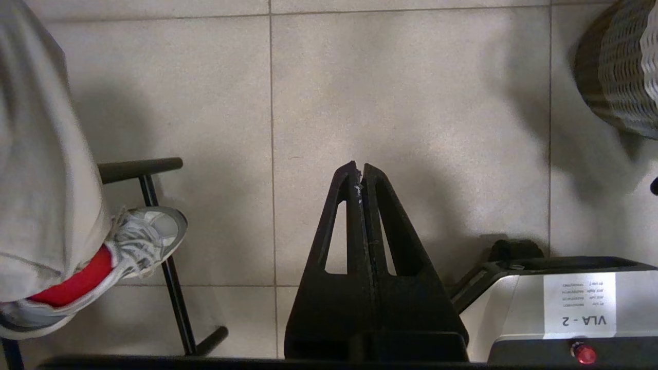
What is the distance between the camera and the spot at pixel (x=81, y=319)?
77.0 cm
what's the real distance the spot at pixel (x=171, y=322) to the spot at pixel (x=498, y=244)
73.4 cm
In this picture, how far from the camera is the spot at pixel (x=209, y=179)?
72.5 cm
From where this photo was taken, how far away is the spot at pixel (x=540, y=116)?
69.3 cm
